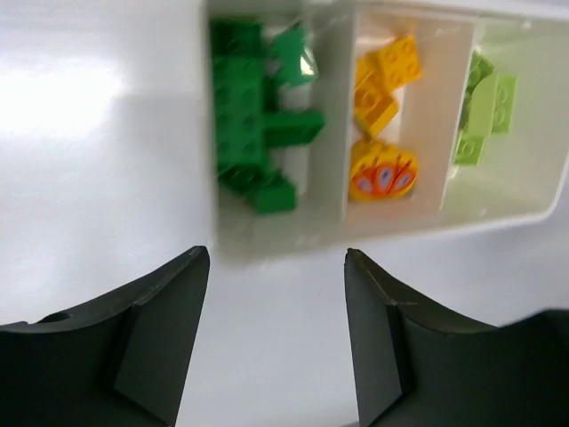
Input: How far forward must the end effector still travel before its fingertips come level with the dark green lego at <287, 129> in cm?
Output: 11.3
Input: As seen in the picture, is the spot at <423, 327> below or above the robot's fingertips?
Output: below
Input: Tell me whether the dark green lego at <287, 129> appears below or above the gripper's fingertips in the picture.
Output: above
